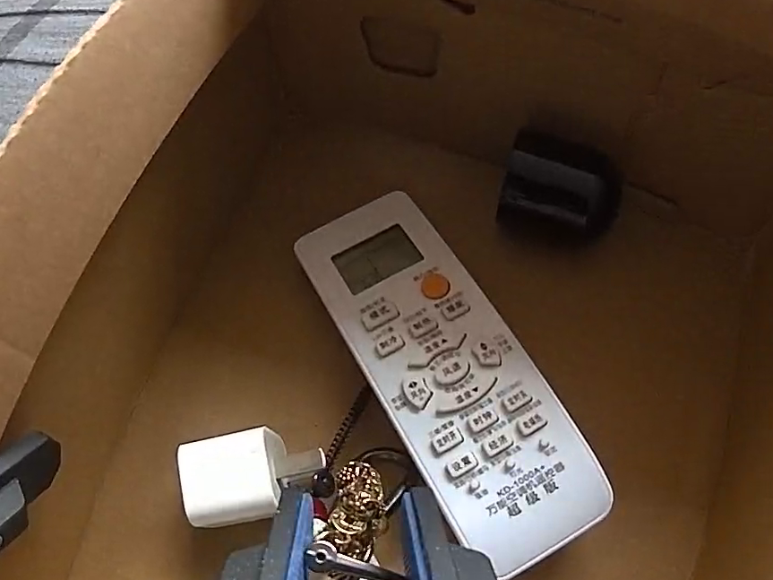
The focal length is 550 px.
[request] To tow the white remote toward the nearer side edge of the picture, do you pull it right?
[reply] yes
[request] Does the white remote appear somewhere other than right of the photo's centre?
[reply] no
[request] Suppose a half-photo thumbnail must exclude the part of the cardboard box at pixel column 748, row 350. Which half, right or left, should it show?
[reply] left
